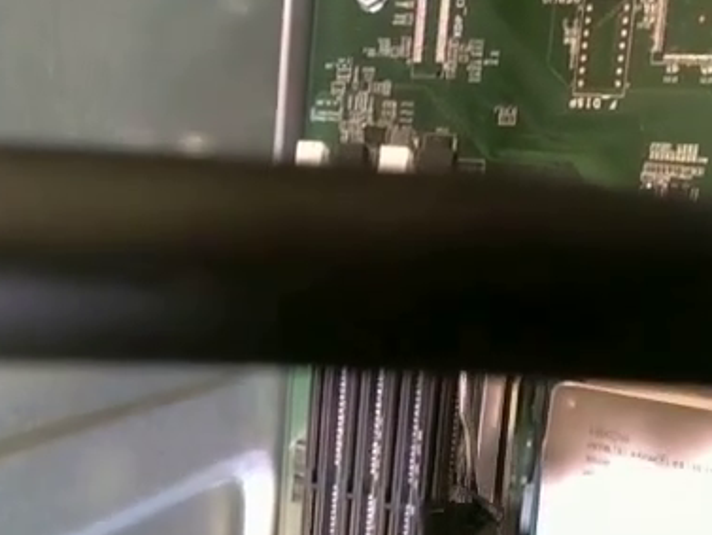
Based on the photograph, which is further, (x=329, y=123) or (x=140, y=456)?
(x=329, y=123)

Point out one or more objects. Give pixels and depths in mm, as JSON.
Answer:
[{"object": "chip", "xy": [654, 483], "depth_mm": 144}]

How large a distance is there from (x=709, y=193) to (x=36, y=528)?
5.50 inches

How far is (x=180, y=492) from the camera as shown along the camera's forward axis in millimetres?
168

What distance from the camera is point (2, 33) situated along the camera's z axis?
0.118m

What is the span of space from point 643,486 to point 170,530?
104 millimetres

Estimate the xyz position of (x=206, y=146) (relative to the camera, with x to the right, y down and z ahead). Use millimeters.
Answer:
(-32, -26, 163)

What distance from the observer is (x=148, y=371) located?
150mm

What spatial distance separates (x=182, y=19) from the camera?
0.497 ft

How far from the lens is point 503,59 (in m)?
0.161

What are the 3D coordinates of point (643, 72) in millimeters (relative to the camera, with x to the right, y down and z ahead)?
(58, -39, 148)

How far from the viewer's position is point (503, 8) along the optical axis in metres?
0.161

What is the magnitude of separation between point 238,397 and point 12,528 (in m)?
0.062

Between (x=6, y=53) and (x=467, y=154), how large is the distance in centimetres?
9.2

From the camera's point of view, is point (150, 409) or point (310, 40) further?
point (310, 40)

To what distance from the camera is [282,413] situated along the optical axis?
0.191 metres

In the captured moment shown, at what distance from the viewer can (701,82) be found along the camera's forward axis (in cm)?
14.3

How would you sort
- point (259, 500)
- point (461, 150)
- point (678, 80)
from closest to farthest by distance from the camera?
point (678, 80) < point (461, 150) < point (259, 500)
